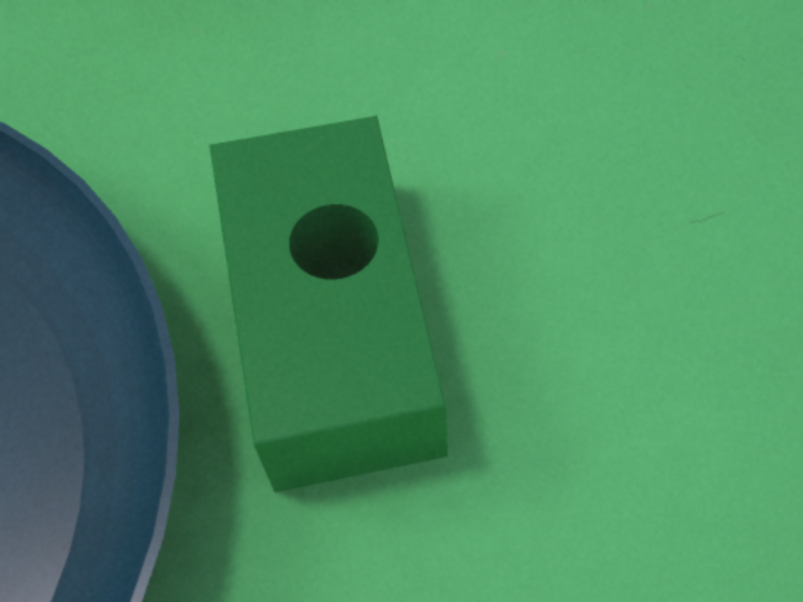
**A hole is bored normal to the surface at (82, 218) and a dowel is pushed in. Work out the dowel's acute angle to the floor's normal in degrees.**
52

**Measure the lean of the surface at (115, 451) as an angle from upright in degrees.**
59

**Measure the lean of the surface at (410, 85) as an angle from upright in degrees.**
90

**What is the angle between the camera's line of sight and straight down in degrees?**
30

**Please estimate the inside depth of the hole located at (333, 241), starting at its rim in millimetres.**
30

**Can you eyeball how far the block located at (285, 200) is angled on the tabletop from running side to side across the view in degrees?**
79

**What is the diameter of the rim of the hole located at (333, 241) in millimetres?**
23

